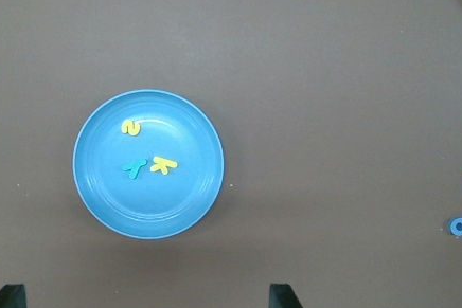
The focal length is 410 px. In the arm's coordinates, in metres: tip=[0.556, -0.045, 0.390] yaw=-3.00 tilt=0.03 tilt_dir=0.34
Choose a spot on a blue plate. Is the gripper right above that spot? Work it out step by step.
Blue plate: pixel (148, 163)
Where the gripper would land: (176, 156)
Error right in the image ≈ -0.038 m
Error up in the image ≈ -0.009 m
Image right, in the arm's axes = (cos(yaw), sin(yaw)) = (cos(-3.00), sin(-3.00)) = (-0.990, -0.141)
Image up, in the arm's axes = (-sin(yaw), cos(yaw)) = (0.141, -0.990)
Move = error right × image right + error up × image up = -0.038 × (-0.990, -0.141) + (-0.009) × (0.141, -0.990) = (0.036, 0.014) m
New position = tip + move = (0.556, -0.045) + (0.036, 0.014) = (0.592, -0.031) m
Length of the move = √(0.036² + 0.014²) = 0.039 m
Lined up (within 0.02 m)? 0.039 ≥ 0.02, so no
